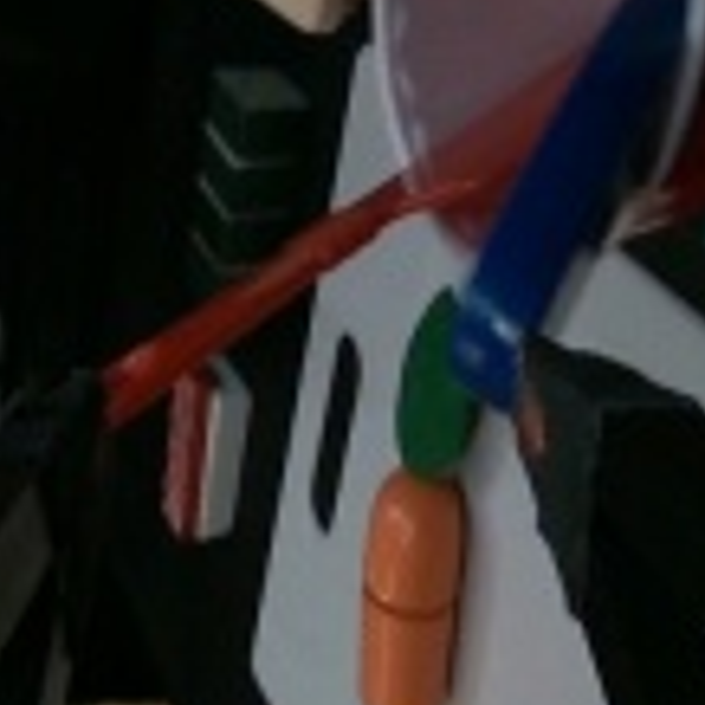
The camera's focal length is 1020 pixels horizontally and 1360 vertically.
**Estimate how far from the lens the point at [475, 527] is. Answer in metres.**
0.409m, roughly.

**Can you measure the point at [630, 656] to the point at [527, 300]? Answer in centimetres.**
roughly 5.8cm

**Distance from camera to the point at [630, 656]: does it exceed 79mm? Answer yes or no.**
yes

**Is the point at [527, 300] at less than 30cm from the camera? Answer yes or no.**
yes

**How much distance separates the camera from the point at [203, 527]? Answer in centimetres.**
That's 58.1cm.

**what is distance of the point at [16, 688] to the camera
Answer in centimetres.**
Roughly 11.5cm from the viewpoint.

